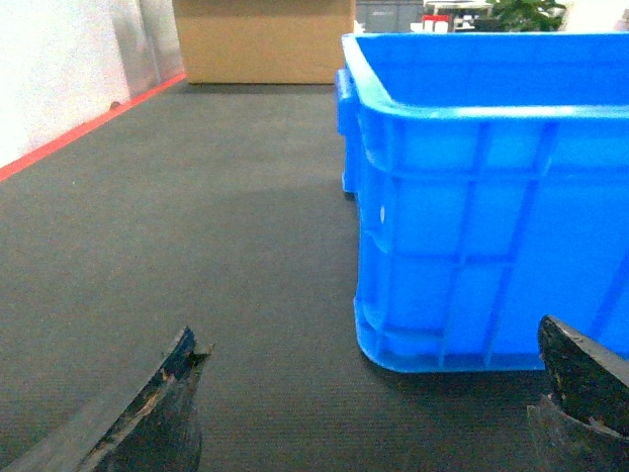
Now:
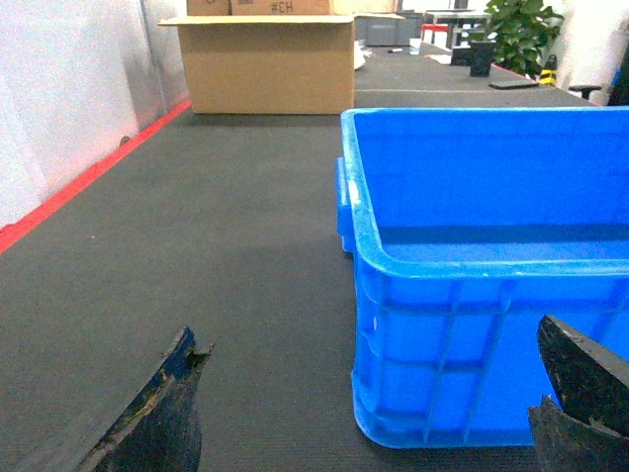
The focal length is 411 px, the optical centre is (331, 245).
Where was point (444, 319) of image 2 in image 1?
[467, 191]
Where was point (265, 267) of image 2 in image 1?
[259, 208]
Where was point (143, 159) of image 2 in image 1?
[132, 119]
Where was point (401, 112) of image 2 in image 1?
[408, 36]
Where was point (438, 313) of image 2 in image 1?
[462, 179]
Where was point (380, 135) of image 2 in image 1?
[385, 63]
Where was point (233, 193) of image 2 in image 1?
[226, 147]
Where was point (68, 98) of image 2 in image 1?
[51, 49]
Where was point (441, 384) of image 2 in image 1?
[461, 287]
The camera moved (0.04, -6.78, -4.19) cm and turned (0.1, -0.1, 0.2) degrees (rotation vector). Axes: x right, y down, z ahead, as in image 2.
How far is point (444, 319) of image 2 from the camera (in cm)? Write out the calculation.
Match in image 1: (467, 191)
Lens distortion: small
With the camera's turn undone = (467, 191) rotated by (-0.1, 0.1, -0.2) degrees = (468, 191)
Shift in y = 191 − 319 = -128 px
Pixels from centre = 191 − 245 = -54 px
Depth = (focal length × move down − pixels from centre × move ahead) ÷ shift = (411 × (-6.78) − (-54) × (-4.19)) ÷ (-128) = (-2786.58 − 226.26) ÷ (-128) = -3012.84 ÷ (-128) = 23.5 cm
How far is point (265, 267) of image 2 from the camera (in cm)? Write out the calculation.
Match in image 1: (259, 208)
Lens distortion: small
With the camera's turn undone = (259, 208) rotated by (-0.1, 0.1, -0.2) degrees = (260, 209)
Shift in y = 209 − 267 = -58 px
Pixels from centre = 209 − 245 = -36 px
Depth = (focal length × move down − pixels from centre × move ahead) ÷ shift = (411 × (-6.78) − (-36) × (-4.19)) ÷ (-58) = (-2786.58 − 150.84) ÷ (-58) = -2937.42 ÷ (-58) = 50.6 cm
